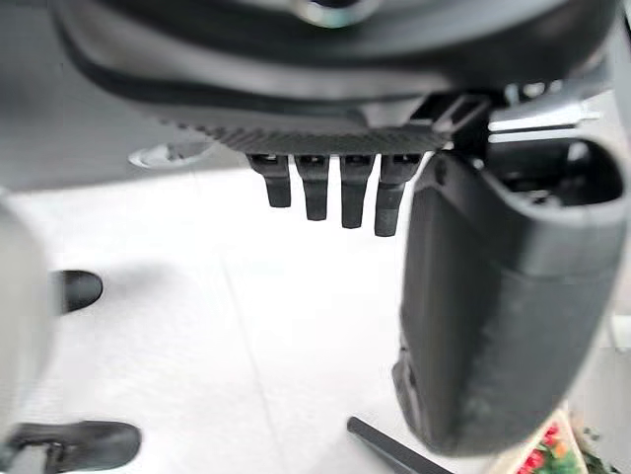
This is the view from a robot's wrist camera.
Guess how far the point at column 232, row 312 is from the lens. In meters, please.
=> Approximately 0.564 meters.
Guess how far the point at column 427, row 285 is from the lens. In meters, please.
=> Approximately 0.069 meters.
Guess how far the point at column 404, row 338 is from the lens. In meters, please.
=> Approximately 0.084 meters.
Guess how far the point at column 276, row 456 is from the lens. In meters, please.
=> Approximately 0.575 meters.
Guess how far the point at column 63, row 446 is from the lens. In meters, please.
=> Approximately 0.407 meters.
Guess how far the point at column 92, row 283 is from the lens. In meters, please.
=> Approximately 0.461 meters.
